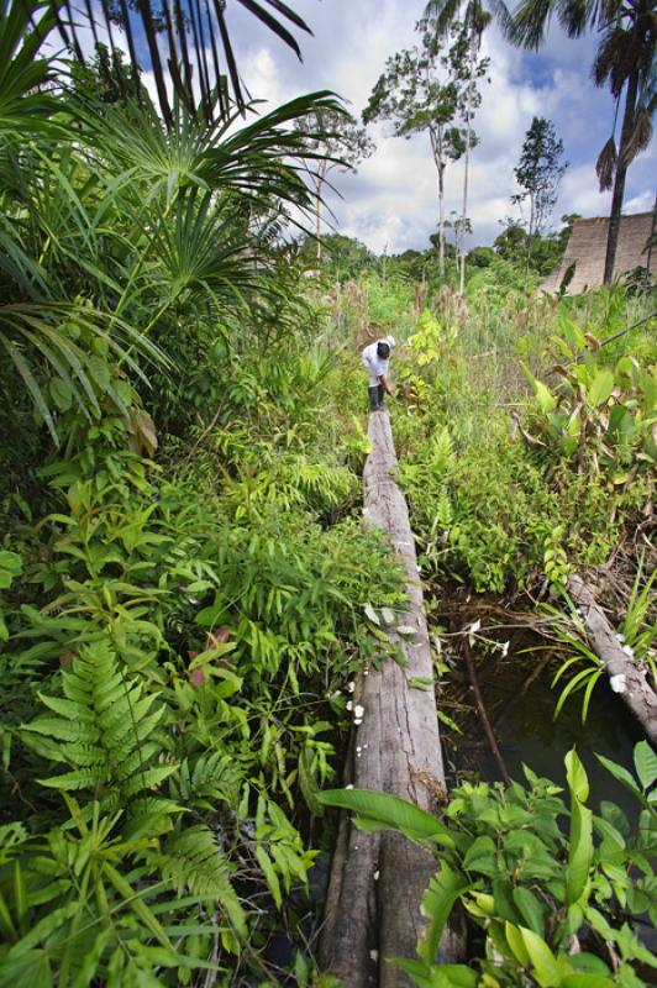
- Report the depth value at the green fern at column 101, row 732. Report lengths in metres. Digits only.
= 1.83
